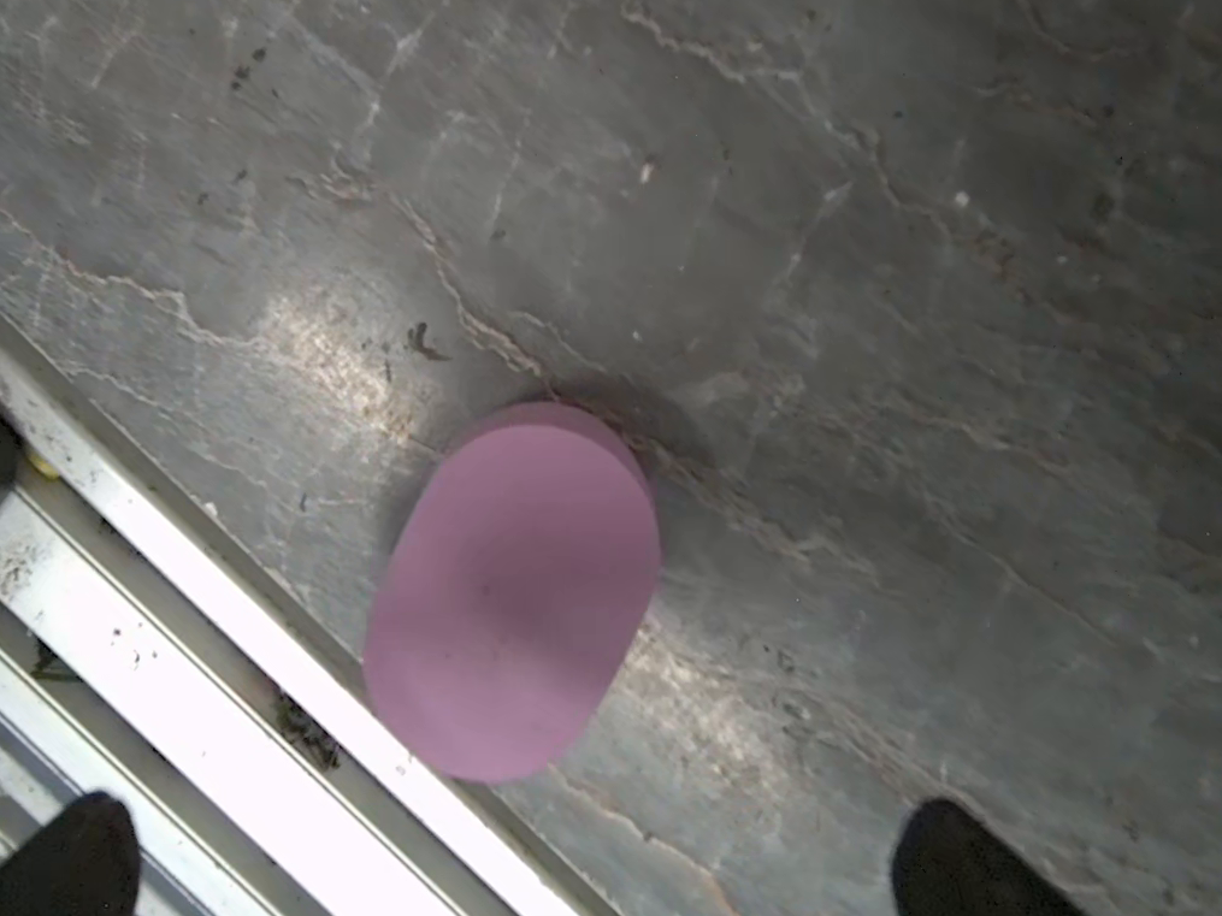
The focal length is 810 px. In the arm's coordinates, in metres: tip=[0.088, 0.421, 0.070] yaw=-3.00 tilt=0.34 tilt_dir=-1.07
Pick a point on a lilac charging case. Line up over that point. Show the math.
Lilac charging case: at (514, 592)
Spot straight below the gripper: (541, 674)
Offset right in the picture ≈ -0.004 m
Offset up in the picture ≈ 0.013 m
Picture right, in the arm's axes = (cos(yaw), sin(yaw)) = (cos(-3.00), sin(-3.00)) = (-0.990, -0.141)
Picture up, in the arm's axes = (-sin(yaw), cos(yaw)) = (0.141, -0.990)
Move = offset right · picture right + offset up · picture up = -0.004 · (-0.990, -0.141) + 0.013 · (0.141, -0.990) = (0.006, -0.012) m
Target = tip + move = (0.088, 0.421) + (0.006, -0.012) = (0.094, 0.409) m
Distance to move = √(0.006² + (-0.012)²) = 0.013 m
Lined up before the move (within 0.02 m)? 0.013 < 0.02, so yes
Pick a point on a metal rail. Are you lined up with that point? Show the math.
Metal rail: at (189, 602)
Spot straight below the gripper: (541, 674)
Offset right in the picture ≈ -0.074 m
Offset up in the picture ≈ -0.003 m
Picture right, in the arm's axes = (cos(yaw), sin(yaw)) = (cos(-3.00), sin(-3.00)) = (-0.990, -0.141)
Picture up, in the arm's axes = (-sin(yaw), cos(yaw)) = (0.141, -0.990)
Move = offset right · picture right + offset up · picture up = -0.074 · (-0.990, -0.141) + (-0.003) · (0.141, -0.990) = (0.073, 0.013) m
Target = tip + move = (0.088, 0.421) + (0.073, 0.013) = (0.161, 0.434) m
Distance to move = √(0.073² + 0.013²) = 0.074 m
Lined up (within 0.02 m)? 0.074 ≥ 0.02, so no
